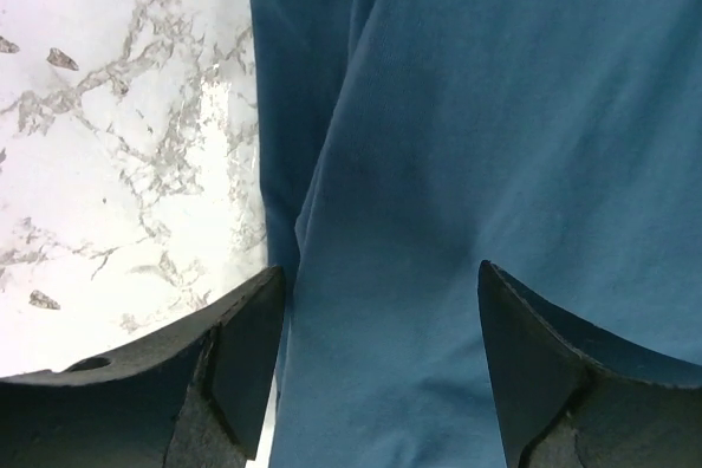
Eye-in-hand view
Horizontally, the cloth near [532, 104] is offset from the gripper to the right.
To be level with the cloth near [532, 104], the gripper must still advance 1.5 in.
